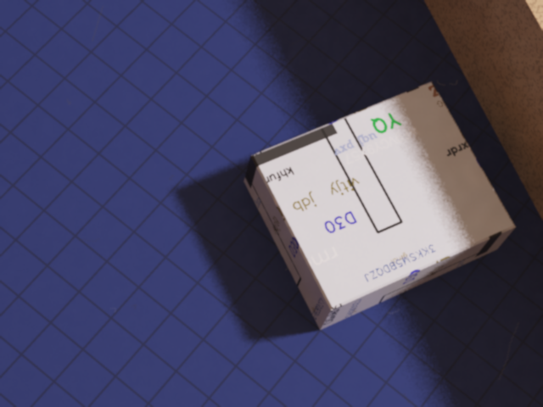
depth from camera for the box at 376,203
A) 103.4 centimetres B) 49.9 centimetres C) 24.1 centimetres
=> B) 49.9 centimetres
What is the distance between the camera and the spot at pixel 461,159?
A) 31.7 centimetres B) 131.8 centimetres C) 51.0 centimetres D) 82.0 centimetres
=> C) 51.0 centimetres
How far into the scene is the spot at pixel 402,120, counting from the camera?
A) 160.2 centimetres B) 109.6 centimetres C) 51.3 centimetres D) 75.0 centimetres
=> C) 51.3 centimetres
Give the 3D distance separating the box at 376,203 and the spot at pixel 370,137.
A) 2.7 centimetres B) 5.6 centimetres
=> A) 2.7 centimetres
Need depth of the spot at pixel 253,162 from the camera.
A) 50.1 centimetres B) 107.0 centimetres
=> A) 50.1 centimetres
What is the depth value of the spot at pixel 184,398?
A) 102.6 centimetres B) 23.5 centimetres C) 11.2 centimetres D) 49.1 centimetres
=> D) 49.1 centimetres
